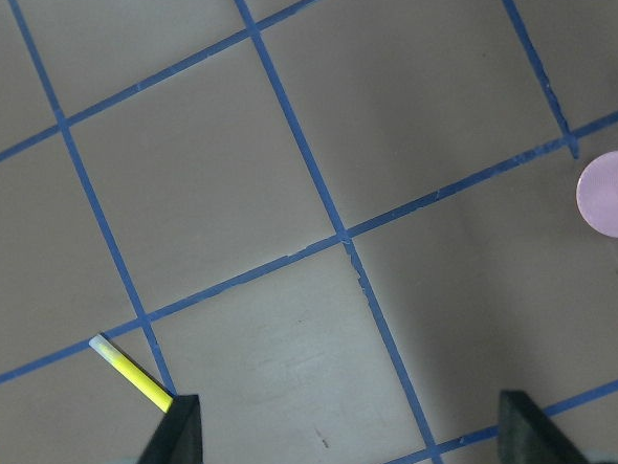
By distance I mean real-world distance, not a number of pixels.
Straight-line distance, point (86,215) to point (313,0): 0.34 m.
Measured from the camera, point (270,167) is 0.52 m away.
Taking depth into account, point (391,145) and point (536,275) are 0.20 m apart.
The straight-line distance between point (411,266) and point (270,167) is 0.18 m.
Relative to the camera, point (536,275) sits at a depth of 0.48 m.
In camera coordinates, point (391,145) has a depth of 0.50 m.
From where the picture was taken, point (411,266) is about 0.50 m away.
